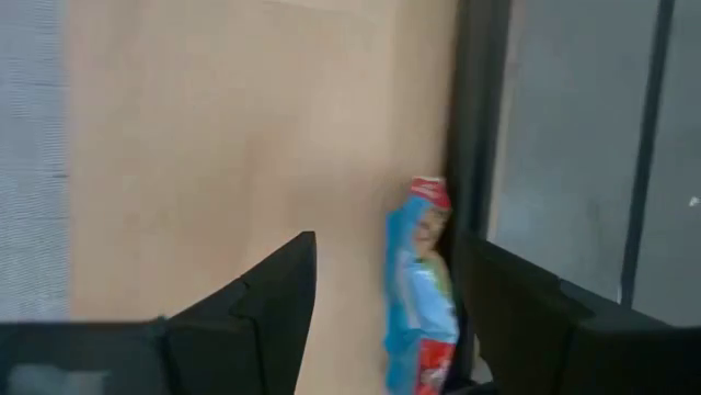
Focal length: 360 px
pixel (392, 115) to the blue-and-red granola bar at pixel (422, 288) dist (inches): 3.2
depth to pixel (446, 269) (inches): 6.2
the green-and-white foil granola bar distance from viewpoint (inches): not in this picture
